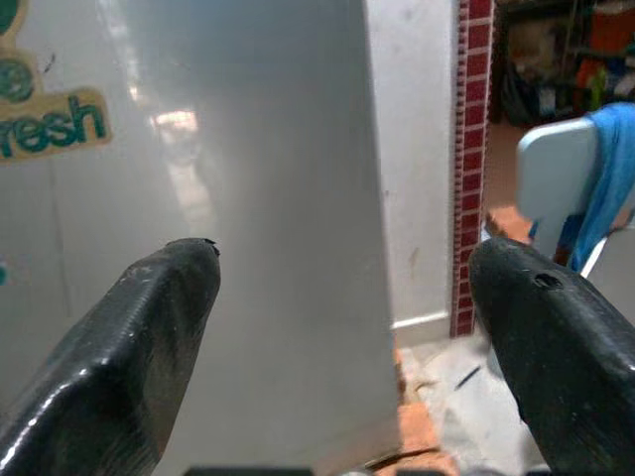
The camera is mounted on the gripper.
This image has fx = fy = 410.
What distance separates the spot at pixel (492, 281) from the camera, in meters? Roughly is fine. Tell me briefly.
The spot at pixel (492, 281) lies at roughly 0.09 m from the camera.

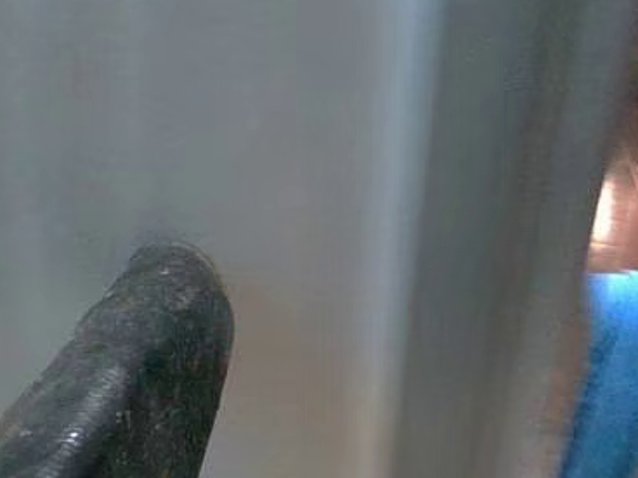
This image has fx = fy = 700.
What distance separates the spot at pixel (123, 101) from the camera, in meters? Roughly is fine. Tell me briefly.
The spot at pixel (123, 101) lies at roughly 0.10 m from the camera.

